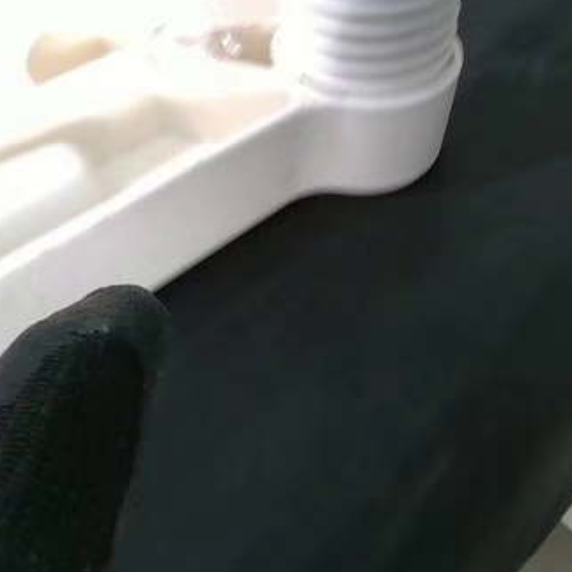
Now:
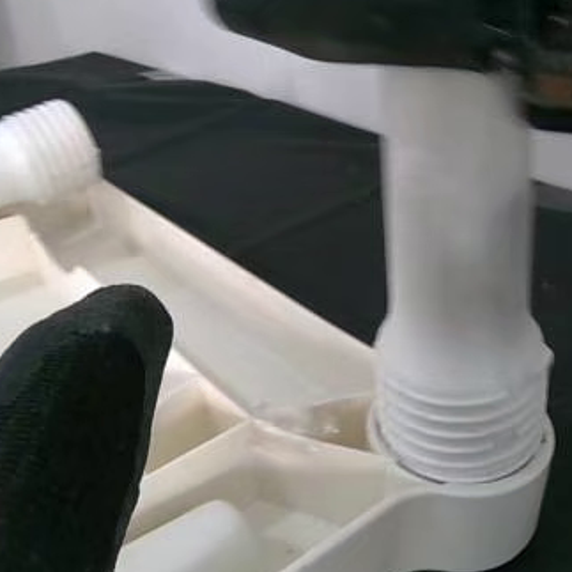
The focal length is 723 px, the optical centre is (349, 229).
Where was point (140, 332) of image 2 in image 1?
on the gripper
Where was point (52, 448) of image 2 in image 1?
on the gripper
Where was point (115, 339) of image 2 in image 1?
on the gripper
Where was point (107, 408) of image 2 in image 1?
on the gripper
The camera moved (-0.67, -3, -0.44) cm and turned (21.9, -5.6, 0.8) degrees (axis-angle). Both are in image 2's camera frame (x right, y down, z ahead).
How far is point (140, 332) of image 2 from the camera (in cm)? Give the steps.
Match in image 1: it moves with the camera, so can't triangulate
Depth ~ 8.9 cm
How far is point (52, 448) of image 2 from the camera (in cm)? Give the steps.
Match in image 1: it moves with the camera, so can't triangulate
Depth ~ 6.7 cm
